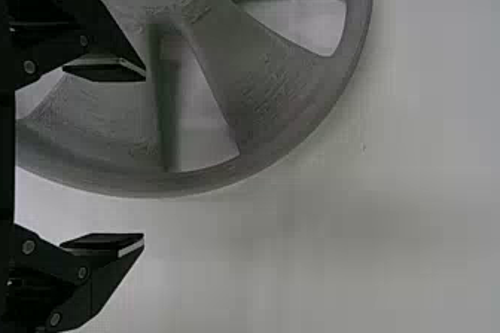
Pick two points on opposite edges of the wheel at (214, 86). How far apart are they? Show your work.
Physical size ≈ 19.6 cm
Endpoints: (49, 86), (344, 86)
Apparent size = 344 - 49 = 295 px
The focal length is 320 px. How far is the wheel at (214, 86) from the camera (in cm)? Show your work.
Depth = focal length * physical size / apparent size = 320 * 19.6 / 295 = 21.3 cm
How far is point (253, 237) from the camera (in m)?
0.252
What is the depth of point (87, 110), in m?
0.212
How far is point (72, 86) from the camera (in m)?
0.212
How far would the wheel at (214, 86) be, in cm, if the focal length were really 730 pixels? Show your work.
Depth = focal length * physical size / apparent size = 730 * 19.6 / 295 = 48.5 cm
